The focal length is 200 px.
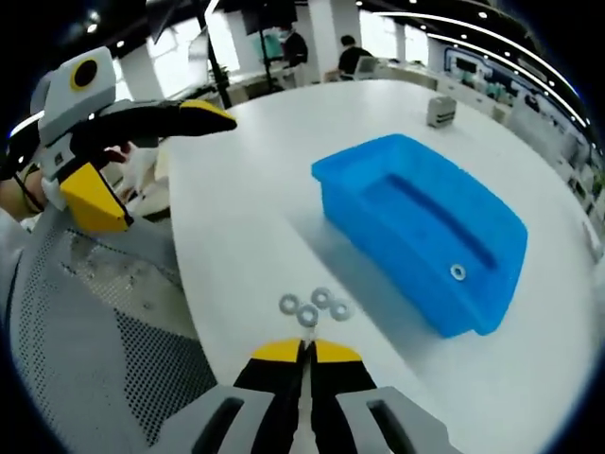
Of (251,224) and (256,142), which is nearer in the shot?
(251,224)

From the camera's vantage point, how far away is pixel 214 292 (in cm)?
15.2

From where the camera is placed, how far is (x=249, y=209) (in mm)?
205

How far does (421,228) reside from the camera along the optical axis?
0.164 metres

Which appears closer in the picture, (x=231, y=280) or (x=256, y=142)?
(x=231, y=280)

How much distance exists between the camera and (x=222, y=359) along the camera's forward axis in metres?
0.119

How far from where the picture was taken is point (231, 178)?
247mm

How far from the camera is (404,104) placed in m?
0.411

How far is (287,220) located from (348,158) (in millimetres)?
80

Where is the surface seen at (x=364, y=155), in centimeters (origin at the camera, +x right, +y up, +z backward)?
(5.4, 7.9, -16.6)

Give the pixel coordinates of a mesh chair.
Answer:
(86,323)

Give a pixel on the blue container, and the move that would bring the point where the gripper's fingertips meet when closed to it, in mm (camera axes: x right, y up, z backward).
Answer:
[425, 237], offset (104, 66, -31)

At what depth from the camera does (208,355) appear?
0.396ft

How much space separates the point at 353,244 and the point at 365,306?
55mm

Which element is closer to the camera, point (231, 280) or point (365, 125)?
point (231, 280)

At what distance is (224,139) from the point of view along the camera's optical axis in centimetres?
34.3

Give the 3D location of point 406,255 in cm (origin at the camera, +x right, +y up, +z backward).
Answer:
(6.0, -0.8, -10.8)

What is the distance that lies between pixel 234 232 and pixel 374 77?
300.7 cm

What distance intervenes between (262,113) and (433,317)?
51.4cm

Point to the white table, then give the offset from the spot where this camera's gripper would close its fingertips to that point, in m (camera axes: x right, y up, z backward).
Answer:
(237, 237), offset (-0.068, 0.066, -0.058)
